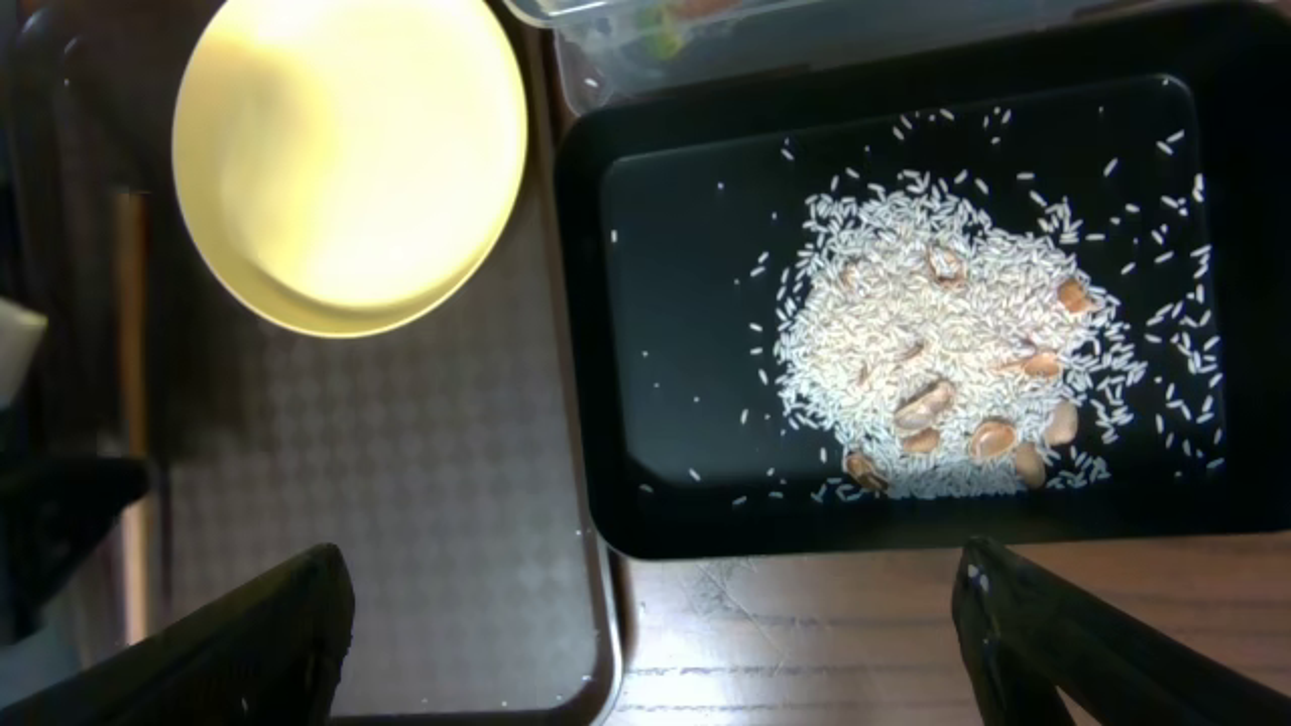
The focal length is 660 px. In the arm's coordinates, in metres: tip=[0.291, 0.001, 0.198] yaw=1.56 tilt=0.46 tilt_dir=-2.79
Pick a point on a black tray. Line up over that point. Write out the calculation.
Black tray: pixel (1207, 49)
Where the gripper would land: (720, 437)
Error right in the picture ≈ 0.181 m
Error up in the picture ≈ 0.153 m
Picture right, in the arm's axes = (cos(yaw), sin(yaw)) = (cos(1.56), sin(1.56)) = (0.011, 1.000)
Picture up, in the arm's axes = (-sin(yaw), cos(yaw)) = (-1.000, 0.011)
Move = error right × picture right + error up × picture up = 0.181 × (0.011, 1.000) + 0.153 × (-1.000, 0.011) = (-0.151, 0.183) m
New position = tip + move = (0.291, 0.001) + (-0.151, 0.183) = (0.140, 0.184) m
Distance to move = √((-0.151)² + 0.183²) = 0.237 m
Lined up before the move (within 0.02 m)? 0.237 ≥ 0.02, so no
